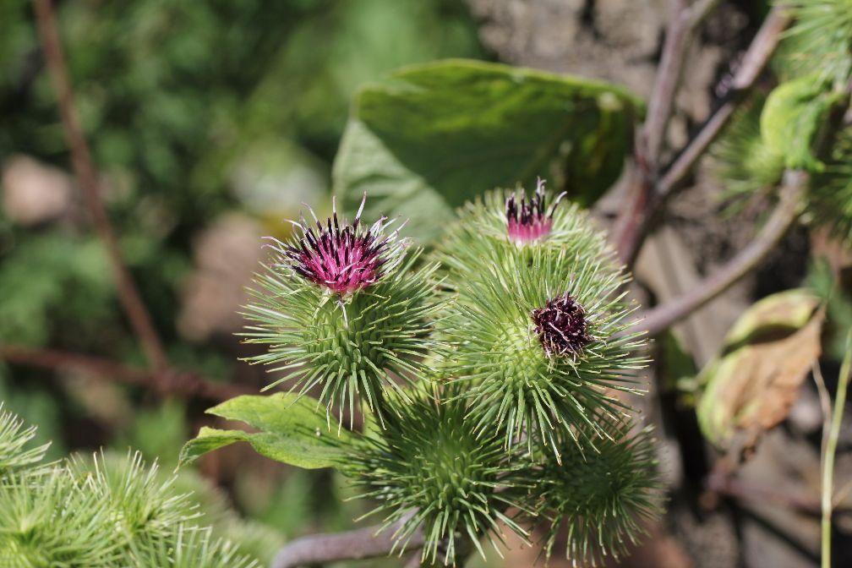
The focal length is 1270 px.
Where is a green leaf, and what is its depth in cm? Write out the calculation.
Position in the image: (478, 139)
Edges: (338, 154), (632, 118)
Size in pixels = √((632 - 338)² + (154 - 118)²) = 296 px
Actual size ≈ 6.0 cm
Depth = focal length × actual size / size in pixels = 1270 × 6.0 / 296 = 25.7 cm
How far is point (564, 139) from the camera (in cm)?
26.2
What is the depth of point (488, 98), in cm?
24.9
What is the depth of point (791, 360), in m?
0.250
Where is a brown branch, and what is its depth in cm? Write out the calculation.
Position in the image: (735, 263)
Edges: (650, 335), (807, 185)
Size in pixels = √((807 - 650)² + (335 - 185)²) = 217 px
Actual size ≈ 4.2 cm
Depth = focal length × actual size / size in pixels = 1270 × 4.2 / 217 = 24.6 cm
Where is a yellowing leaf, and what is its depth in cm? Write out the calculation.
Position in the image: (760, 368)
Edges: (714, 443), (808, 293)
Size in pixels = √((808 - 714)² + (443 - 293)²) = 177 px
Actual size ≈ 3.5 cm
Depth = focal length × actual size / size in pixels = 1270 × 3.5 / 177 = 25.1 cm
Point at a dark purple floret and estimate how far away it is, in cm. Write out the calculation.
Position in the image: (341, 253)
Edges: (279, 251), (403, 246)
Size in pixels = √((403 - 279)² + (251 - 246)²) = 124 px
Actual size ≈ 1.9 cm
Depth = focal length × actual size / size in pixels = 1270 × 1.9 / 124 = 19.5 cm
